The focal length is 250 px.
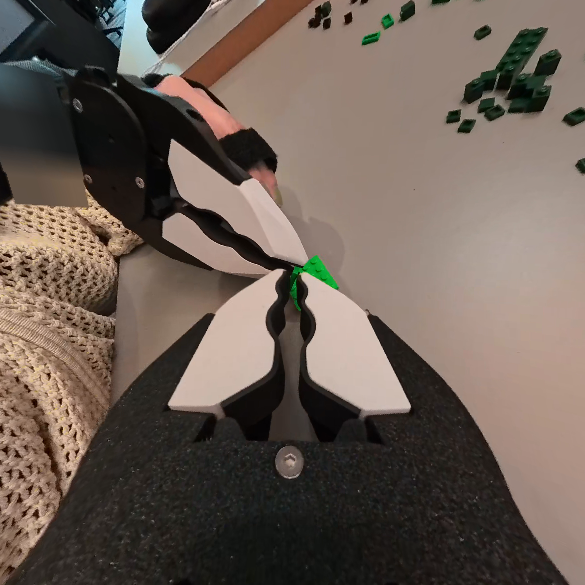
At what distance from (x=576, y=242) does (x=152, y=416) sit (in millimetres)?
197

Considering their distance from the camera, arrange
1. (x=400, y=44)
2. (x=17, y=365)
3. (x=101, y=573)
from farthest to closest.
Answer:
(x=400, y=44) > (x=17, y=365) > (x=101, y=573)

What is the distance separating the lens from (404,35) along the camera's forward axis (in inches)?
8.84

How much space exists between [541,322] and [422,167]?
0.120m

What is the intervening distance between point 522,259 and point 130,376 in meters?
0.308

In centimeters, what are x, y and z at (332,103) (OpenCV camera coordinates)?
(3.8, -18.1, 23.5)

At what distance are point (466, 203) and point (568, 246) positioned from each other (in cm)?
5.3

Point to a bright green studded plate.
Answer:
(320, 272)

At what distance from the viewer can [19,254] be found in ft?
0.634

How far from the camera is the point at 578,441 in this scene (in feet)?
0.336

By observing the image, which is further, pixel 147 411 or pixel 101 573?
pixel 147 411

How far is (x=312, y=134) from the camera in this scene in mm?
234

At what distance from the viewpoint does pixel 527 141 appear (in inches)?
5.89

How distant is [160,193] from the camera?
0.502ft

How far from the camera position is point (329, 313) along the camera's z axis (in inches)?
3.76

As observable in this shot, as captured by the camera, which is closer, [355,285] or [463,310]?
[463,310]

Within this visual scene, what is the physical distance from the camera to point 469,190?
0.508 feet

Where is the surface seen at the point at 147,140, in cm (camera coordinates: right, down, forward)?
(-7.5, -7.8, 12.7)
